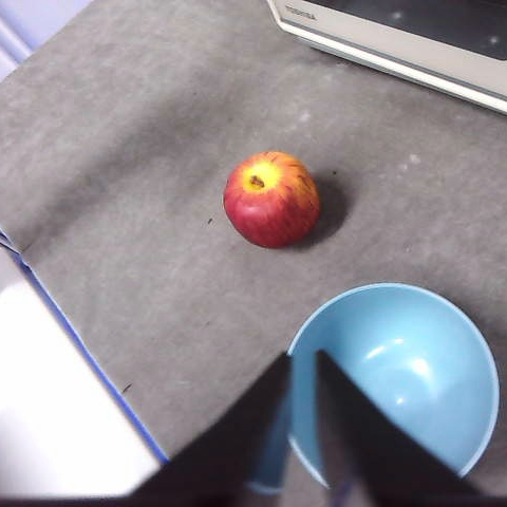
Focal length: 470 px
<question>Could a parallel gripper set to 4 cm close around the apple @ (273,199)? Yes or no?</question>
<answer>No.</answer>
<question>Can you measure the apple @ (273,199) to the bowl @ (410,370) (cm)?</question>
<answer>About 15.4 cm.</answer>
<question>please estimate depth for the bowl @ (410,370)
Answer in cm.</question>
<answer>About 31.7 cm.</answer>
<question>What's the distance from my viewpoint to the apple @ (273,199) (cm)?</question>
<answer>About 35.1 cm.</answer>
